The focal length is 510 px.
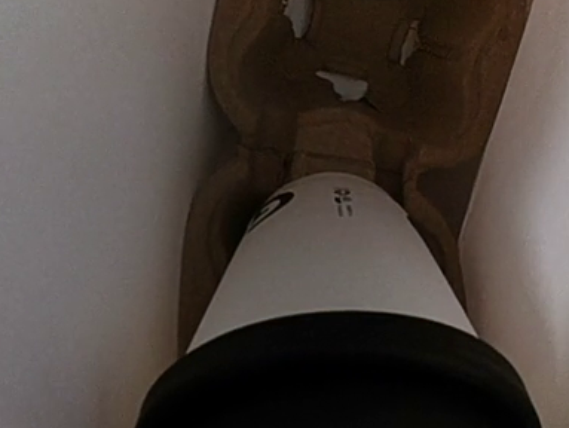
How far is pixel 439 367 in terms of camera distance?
0.08 m

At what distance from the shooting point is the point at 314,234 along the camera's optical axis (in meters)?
0.13

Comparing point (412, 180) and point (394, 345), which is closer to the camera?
point (394, 345)

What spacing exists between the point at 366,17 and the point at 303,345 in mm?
167

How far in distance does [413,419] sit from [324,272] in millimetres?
42

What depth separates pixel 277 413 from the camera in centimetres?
7.5

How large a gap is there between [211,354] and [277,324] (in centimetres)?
1.3

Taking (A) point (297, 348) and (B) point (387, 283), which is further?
(B) point (387, 283)

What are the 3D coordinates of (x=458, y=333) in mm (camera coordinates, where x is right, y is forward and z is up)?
(30, 83, -21)

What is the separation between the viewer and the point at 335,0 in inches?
7.92

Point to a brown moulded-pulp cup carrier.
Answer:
(363, 39)

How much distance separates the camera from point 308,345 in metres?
0.08

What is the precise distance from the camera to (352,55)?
0.686 feet

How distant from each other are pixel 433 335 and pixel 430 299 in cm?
2.4

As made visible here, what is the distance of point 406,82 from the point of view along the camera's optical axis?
0.21 m

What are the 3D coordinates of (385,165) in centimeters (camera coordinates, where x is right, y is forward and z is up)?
(4.1, 20.2, 2.0)

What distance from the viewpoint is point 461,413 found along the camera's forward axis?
0.252 feet
